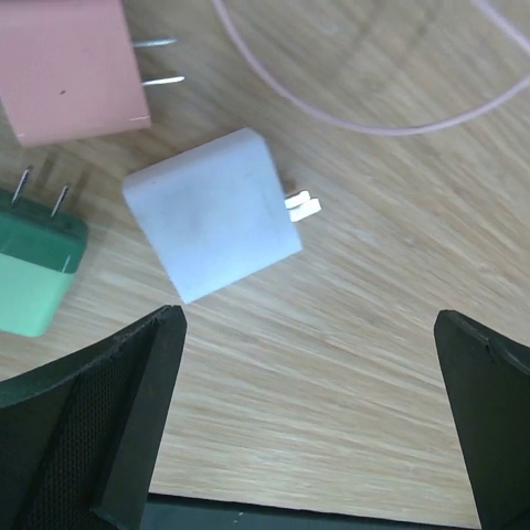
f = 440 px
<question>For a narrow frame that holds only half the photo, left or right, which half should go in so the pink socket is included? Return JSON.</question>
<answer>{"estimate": "left"}</answer>
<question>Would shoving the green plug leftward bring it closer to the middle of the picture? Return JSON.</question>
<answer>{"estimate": "no"}</answer>
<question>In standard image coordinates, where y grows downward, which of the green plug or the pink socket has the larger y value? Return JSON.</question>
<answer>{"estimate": "the green plug"}</answer>
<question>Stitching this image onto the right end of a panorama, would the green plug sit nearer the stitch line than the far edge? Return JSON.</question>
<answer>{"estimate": "yes"}</answer>
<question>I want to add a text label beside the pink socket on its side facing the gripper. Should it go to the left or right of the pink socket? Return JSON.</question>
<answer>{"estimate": "right"}</answer>
